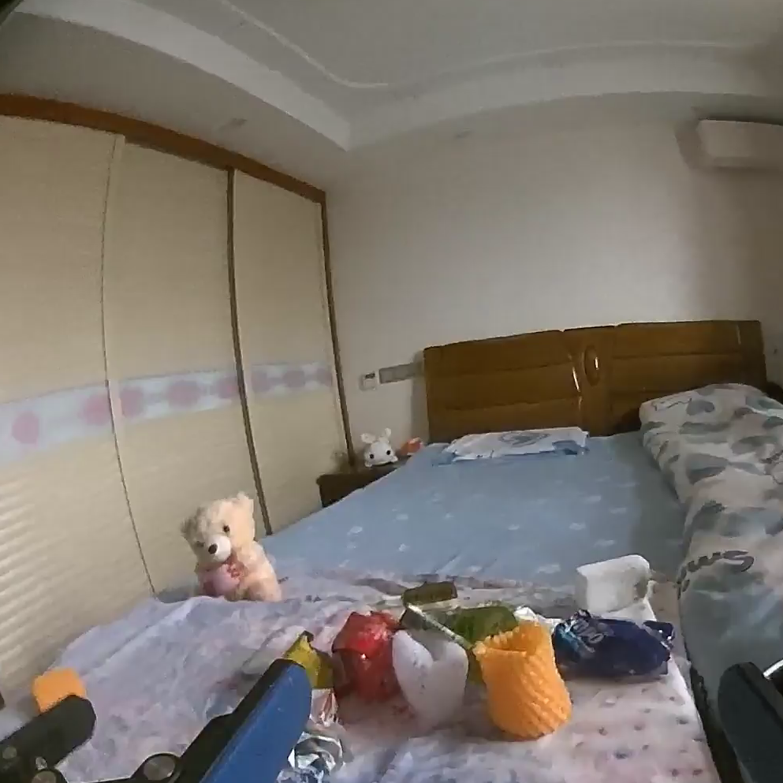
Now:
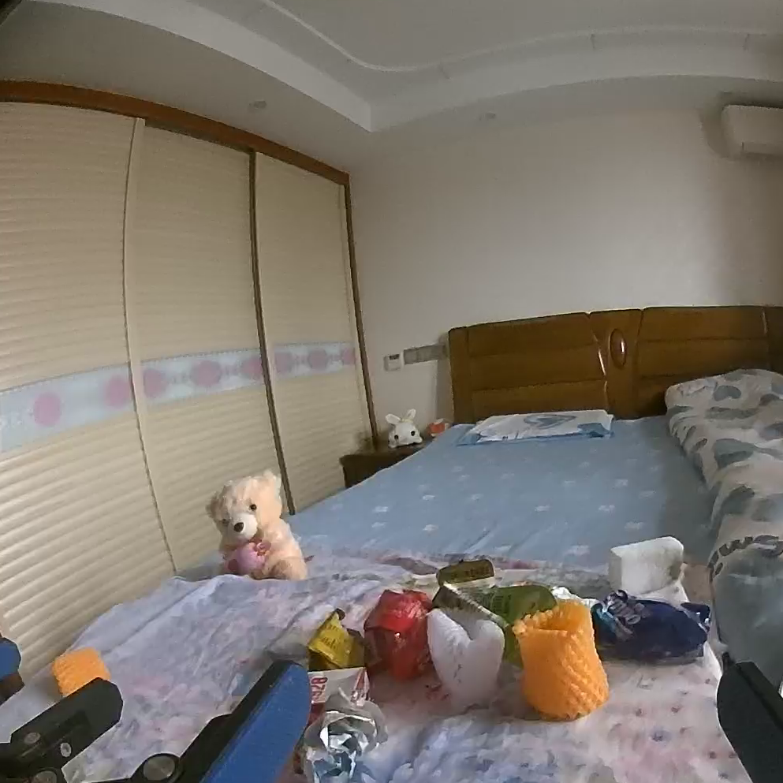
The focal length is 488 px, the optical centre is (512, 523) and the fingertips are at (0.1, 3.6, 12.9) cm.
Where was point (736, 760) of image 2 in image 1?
[704, 775]
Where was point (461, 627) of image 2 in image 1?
[425, 648]
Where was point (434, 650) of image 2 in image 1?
[398, 671]
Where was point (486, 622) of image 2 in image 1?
[450, 643]
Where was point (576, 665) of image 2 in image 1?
[537, 686]
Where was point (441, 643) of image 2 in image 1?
[405, 665]
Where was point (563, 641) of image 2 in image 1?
[523, 662]
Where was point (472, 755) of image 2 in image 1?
[437, 774]
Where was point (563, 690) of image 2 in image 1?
[525, 710]
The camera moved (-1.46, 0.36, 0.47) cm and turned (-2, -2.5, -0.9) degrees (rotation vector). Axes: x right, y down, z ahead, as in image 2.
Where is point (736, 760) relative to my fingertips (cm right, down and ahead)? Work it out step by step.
Same point in image 1: (704, 775)
Lens distortion: too large to triangulate
Estimated depth ≈ 26.3 cm
Right of the camera ≈ 14.5 cm
Down from the camera ≈ 15.3 cm
From the fingertips = (right, down, depth) − fingertips = (14.5, 15.3, 26.3) − (0.1, 3.6, 12.9) = (14.4, 11.7, 13.4) cm
Between the fingers? no
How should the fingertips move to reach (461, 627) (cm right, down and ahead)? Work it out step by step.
Same point in image 1: (425, 648)
Lens distortion: too large to triangulate
Estimated depth ≈ 39.0 cm
Right of the camera ≈ -4.1 cm
Down from the camera ≈ 8.5 cm
From the fingertips = (right, down, depth) − fingertips = (-4.1, 8.5, 39.0) − (0.1, 3.6, 12.9) = (-4.2, 4.9, 26.1) cm
Between the fingers? no
